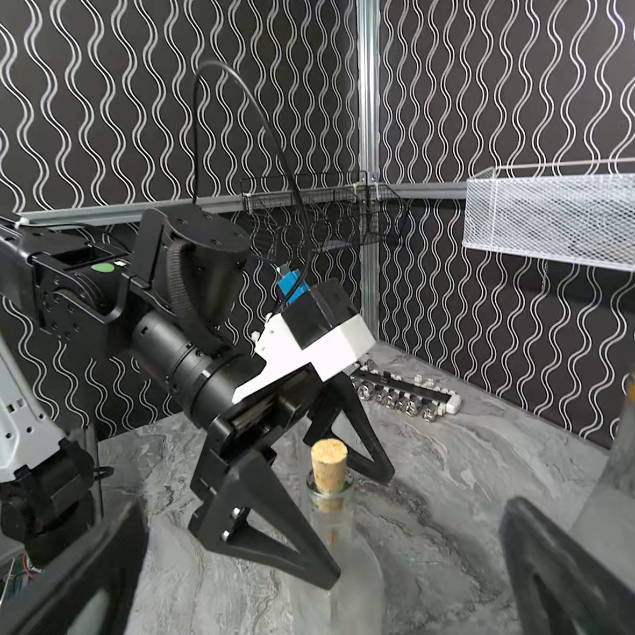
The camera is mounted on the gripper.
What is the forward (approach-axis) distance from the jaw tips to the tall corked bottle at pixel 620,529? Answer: Approx. 8 cm
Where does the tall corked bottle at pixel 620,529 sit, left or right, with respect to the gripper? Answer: Right
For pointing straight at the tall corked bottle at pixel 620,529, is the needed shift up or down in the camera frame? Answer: Down
